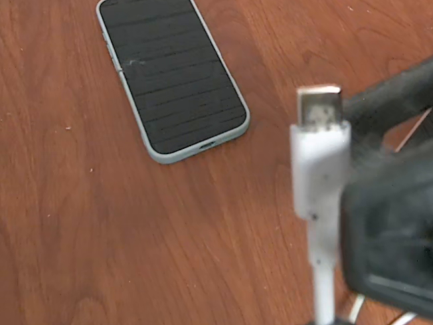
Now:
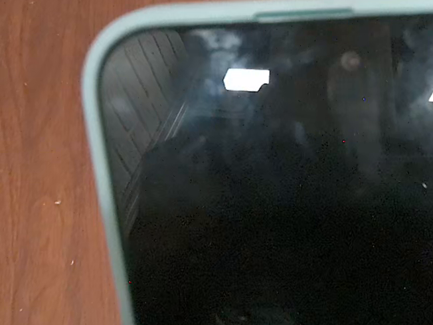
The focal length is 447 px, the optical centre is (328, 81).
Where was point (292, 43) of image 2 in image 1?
moved
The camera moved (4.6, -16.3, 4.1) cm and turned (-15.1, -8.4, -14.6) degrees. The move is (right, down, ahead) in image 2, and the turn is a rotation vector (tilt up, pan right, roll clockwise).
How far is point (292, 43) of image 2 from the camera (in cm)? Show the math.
In image 1: it moved, so can't triangulate
Estimated depth ≈ 7.3 cm
